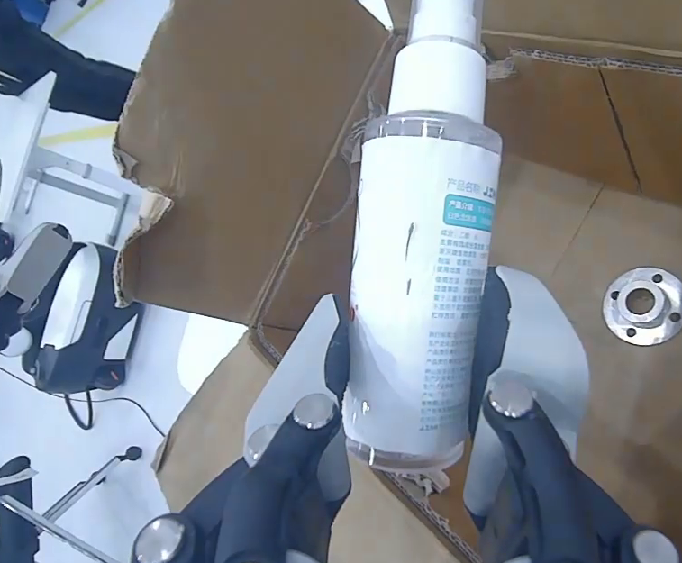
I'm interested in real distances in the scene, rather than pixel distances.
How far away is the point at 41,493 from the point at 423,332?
302.4cm

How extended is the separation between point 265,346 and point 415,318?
21.2 cm

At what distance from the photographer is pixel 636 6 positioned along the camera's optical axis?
0.498 ft

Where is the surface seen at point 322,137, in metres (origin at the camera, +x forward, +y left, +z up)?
(0.297, 0.012, 0.095)

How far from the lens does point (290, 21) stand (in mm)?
260

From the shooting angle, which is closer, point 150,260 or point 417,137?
point 417,137

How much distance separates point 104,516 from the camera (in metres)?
2.00

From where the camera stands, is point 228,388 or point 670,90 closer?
point 670,90

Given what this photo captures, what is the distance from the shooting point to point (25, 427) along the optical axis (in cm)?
282.0

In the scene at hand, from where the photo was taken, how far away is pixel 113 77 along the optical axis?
6.786ft

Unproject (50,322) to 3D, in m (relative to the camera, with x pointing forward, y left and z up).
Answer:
(2.016, 1.220, -0.180)

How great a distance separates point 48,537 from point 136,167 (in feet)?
9.55

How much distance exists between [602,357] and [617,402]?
0.03 m

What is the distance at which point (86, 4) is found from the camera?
4426 mm

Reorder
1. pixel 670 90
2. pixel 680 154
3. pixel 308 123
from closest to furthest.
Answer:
pixel 670 90
pixel 680 154
pixel 308 123

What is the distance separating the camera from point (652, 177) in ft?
0.84

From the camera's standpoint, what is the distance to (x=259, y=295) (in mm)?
305

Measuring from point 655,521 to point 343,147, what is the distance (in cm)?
32.8

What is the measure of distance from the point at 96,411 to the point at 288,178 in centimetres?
235.2

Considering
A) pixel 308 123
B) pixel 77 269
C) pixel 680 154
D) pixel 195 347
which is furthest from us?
pixel 77 269

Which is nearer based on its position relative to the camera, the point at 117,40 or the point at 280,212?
the point at 280,212

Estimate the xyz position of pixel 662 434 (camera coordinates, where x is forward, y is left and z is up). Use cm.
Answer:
(24.5, -21.1, -10.2)

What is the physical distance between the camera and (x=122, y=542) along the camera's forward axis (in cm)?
186.0
